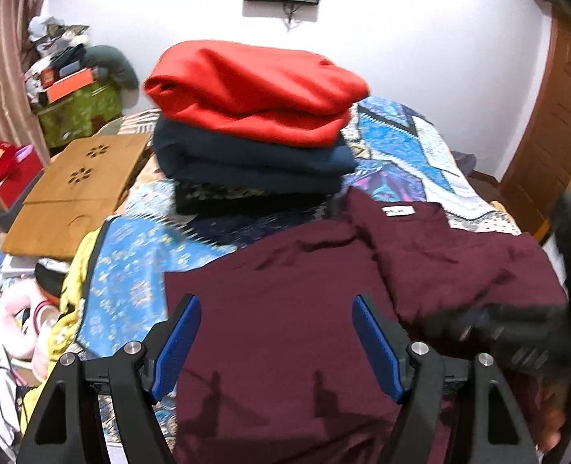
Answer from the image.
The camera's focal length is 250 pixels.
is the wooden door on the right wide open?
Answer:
No, it looks shut.
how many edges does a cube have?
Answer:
A cube has 12 edges.
depth from camera for the spot at pixel 117,223
I need it in centimetres. Answer in JSON.
Answer:
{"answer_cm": 28.1}
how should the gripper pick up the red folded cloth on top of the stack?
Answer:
Pinch it gently from the sides and lift straight up so the fold holds and the layers below stay put.
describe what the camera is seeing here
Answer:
A gripper with black and blue fingers is over a bed with a spread-out maroon garment, a stack of folded clothes and a brown board, with clutter along the left side.
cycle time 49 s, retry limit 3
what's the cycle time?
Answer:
49 s
What's the distance from my viewpoint to the patterned bedspread at 398,151? I need it in centimetres. Answer in JSON.
Answer:
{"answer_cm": 59.7}
I'd like the distance from the camera to the dark maroon shirt at 288,329. I need it in centimetres. Answer in JSON.
Answer:
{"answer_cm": 21.1}
